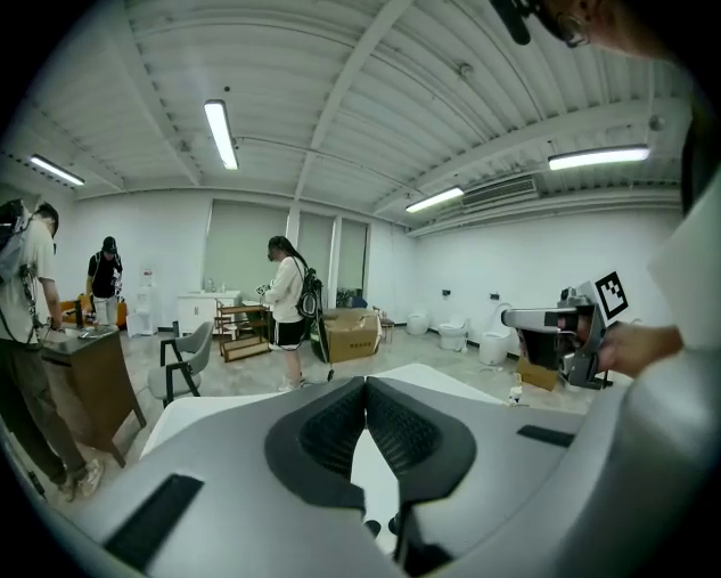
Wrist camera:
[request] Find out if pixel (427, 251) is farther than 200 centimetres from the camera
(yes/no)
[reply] Yes.
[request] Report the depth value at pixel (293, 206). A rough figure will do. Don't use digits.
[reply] Three hundred forty-four centimetres.
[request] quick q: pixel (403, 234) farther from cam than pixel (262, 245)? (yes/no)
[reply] Yes.
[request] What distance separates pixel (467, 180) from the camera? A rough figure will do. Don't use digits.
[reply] Two hundred thirty-eight centimetres.
